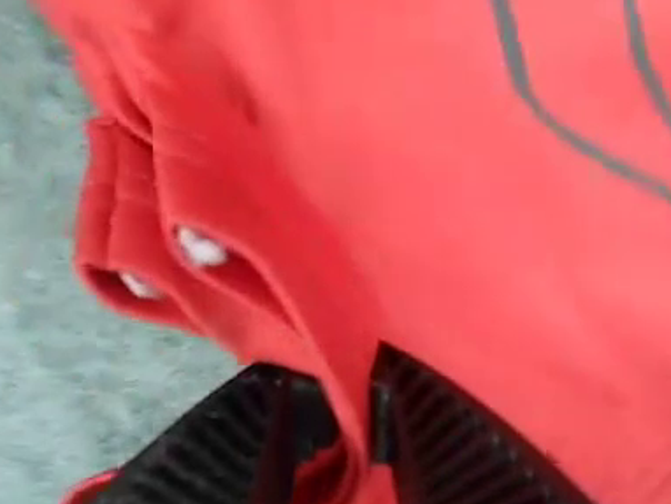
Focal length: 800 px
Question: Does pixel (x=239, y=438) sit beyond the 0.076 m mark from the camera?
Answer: yes

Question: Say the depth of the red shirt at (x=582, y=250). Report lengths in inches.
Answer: ~5.6 in

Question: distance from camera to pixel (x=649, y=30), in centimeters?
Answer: ~12.4 cm

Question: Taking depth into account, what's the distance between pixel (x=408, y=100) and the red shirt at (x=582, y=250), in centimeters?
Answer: ~4.2 cm

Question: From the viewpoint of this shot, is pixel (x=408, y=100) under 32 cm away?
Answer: yes

